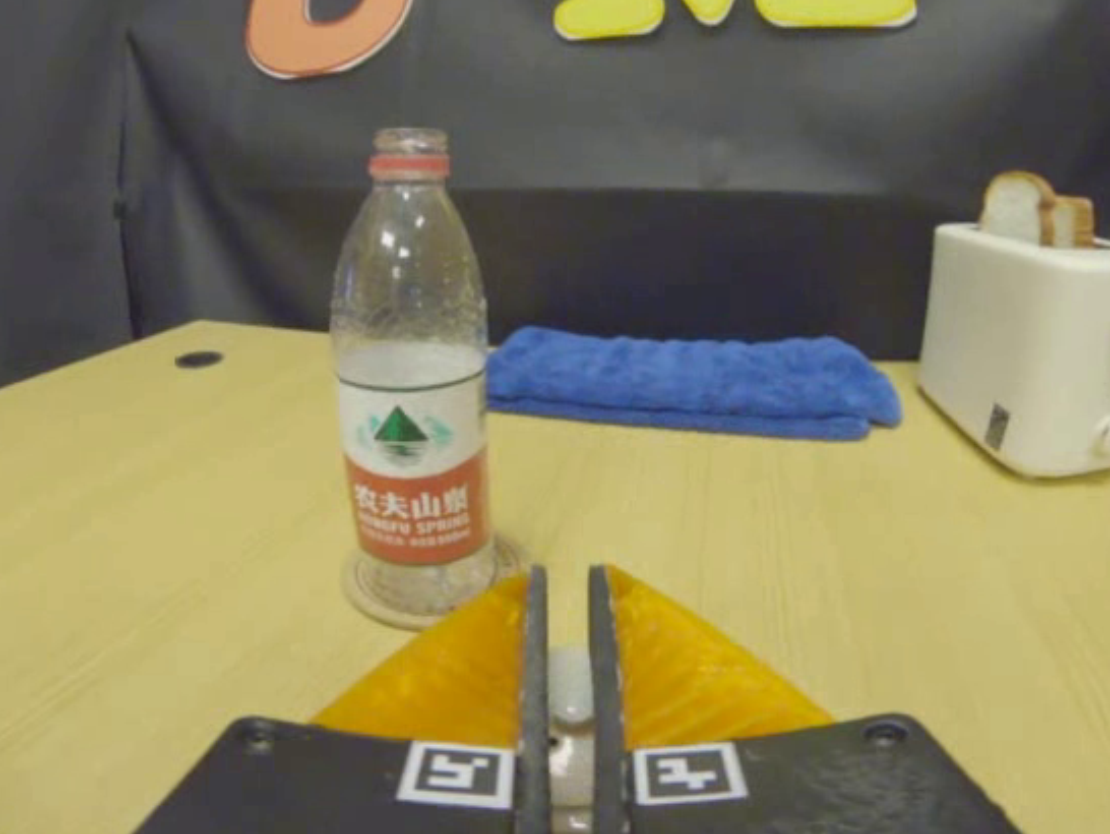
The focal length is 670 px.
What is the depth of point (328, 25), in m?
0.737
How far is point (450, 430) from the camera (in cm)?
25.5
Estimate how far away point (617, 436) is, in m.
0.492
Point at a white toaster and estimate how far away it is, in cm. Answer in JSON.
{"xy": [1050, 316], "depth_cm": 34.1}
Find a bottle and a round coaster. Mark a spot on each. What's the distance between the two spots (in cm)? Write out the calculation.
Bottle: pixel (409, 291), depth ≈ 24.0 cm
Round coaster: pixel (364, 597), depth ≈ 27.8 cm
Difference across the image ≈ 15.9 cm
Depth difference = 27.8 - 24.0 = 3.8 cm
Straight-line distance = sqrt(difference across the image^2 + depth difference^2) = sqrt(15.9^2 + 3.8^2) = 16.3 cm
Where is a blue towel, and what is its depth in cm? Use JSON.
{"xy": [787, 387], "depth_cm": 53.4}
